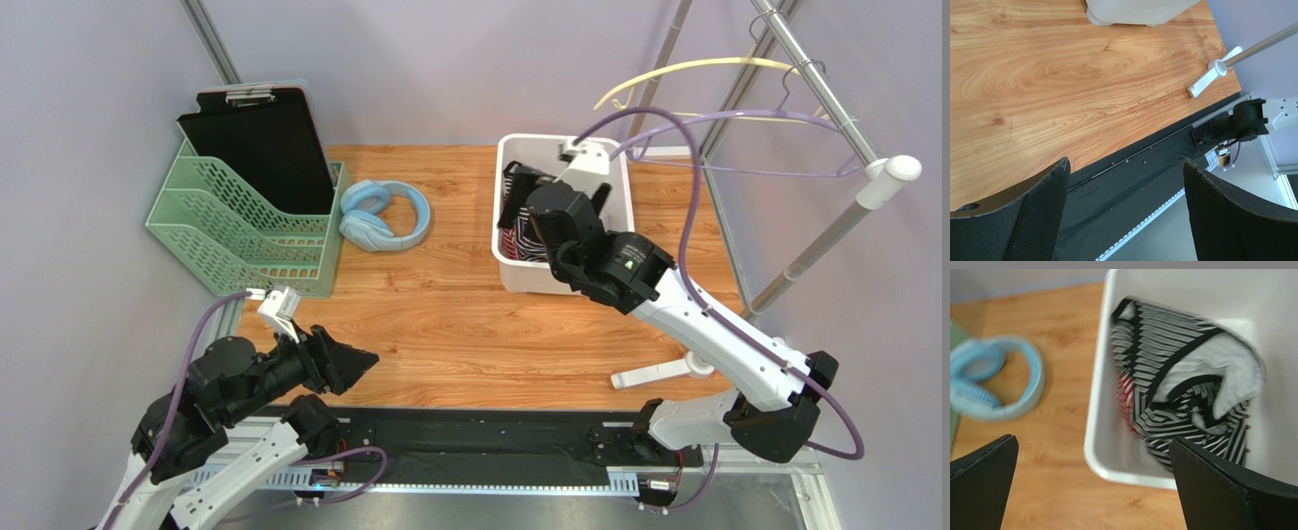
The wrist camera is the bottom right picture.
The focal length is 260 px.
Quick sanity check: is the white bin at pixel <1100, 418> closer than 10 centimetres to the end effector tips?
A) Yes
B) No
B) No

